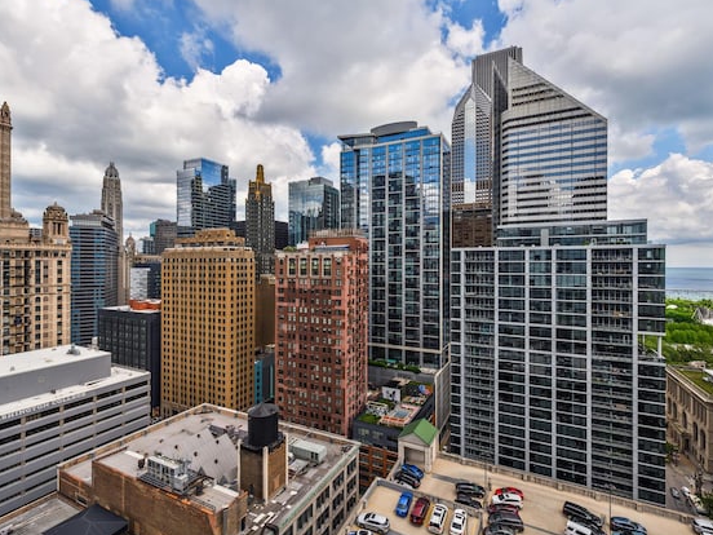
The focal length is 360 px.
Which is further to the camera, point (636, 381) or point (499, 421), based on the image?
point (499, 421)

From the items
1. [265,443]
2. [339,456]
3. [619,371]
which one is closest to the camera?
[265,443]

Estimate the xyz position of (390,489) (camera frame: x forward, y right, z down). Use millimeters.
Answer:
(46670, 4607, 28660)

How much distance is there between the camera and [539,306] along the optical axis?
75.6 meters

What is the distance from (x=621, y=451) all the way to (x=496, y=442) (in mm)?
23253

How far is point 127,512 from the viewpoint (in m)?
43.6

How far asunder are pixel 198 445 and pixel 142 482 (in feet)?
39.0

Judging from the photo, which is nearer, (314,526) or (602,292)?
(314,526)

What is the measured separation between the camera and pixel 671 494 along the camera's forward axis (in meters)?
75.8

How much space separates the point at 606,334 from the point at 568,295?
32.3 feet

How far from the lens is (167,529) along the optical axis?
40.4 metres

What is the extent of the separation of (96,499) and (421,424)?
144 feet

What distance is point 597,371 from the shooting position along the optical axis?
69.9 m

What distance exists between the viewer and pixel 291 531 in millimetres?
43944

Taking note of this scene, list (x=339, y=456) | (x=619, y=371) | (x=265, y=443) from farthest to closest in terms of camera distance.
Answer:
(x=619, y=371) > (x=339, y=456) > (x=265, y=443)

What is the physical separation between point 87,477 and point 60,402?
2782cm

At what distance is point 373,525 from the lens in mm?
39096

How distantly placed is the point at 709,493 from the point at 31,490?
441ft

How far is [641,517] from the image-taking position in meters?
40.8

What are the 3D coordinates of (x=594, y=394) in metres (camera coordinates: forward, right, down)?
(69.99, 47.59, 25.22)

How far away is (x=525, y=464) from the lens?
249 feet

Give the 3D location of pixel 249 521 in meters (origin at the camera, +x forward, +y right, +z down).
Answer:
(42.24, -12.15, 29.30)

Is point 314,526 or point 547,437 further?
point 547,437
